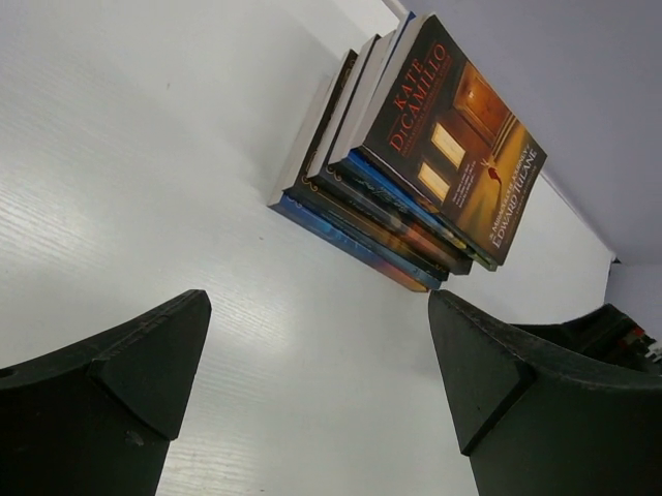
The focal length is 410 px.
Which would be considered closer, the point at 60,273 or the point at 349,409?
the point at 60,273

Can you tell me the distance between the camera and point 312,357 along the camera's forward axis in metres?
0.395

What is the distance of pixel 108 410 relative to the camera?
0.280 feet

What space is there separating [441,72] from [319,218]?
6.27 inches

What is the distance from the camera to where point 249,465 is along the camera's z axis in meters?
0.354

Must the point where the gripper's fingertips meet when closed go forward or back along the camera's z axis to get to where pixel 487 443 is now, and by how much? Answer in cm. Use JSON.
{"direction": "back", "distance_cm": 5.2}

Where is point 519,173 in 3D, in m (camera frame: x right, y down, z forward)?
(0.181, -0.079, 0.392)

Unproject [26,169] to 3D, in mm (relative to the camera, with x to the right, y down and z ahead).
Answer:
(-207, -56, 269)

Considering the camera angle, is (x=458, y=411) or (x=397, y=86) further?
(x=397, y=86)

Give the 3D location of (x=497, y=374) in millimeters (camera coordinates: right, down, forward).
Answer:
(37, 27, 91)

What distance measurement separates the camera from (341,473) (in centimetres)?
41.0

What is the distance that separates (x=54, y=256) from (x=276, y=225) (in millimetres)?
174

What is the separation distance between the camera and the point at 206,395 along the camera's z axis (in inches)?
13.15

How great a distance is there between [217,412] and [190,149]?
22.1 cm

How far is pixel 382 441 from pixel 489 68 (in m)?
0.483

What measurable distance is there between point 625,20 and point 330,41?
0.991ft

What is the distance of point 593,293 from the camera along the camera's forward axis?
2.462 feet

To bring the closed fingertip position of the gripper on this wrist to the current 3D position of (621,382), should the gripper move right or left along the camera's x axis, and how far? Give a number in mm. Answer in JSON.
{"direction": "right", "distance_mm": 51}

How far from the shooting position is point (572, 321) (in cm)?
33.0

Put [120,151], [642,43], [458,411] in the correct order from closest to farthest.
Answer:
1. [458,411]
2. [120,151]
3. [642,43]

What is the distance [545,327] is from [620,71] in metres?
0.331

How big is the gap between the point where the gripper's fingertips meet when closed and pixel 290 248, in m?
0.238

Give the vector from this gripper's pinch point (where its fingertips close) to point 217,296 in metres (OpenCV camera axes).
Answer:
(-0.093, 0.020, 0.193)

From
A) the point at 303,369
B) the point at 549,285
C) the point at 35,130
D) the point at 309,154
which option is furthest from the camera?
the point at 549,285

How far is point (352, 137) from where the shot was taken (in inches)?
12.05

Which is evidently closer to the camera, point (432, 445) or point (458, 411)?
point (458, 411)

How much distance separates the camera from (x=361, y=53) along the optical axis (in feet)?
1.200
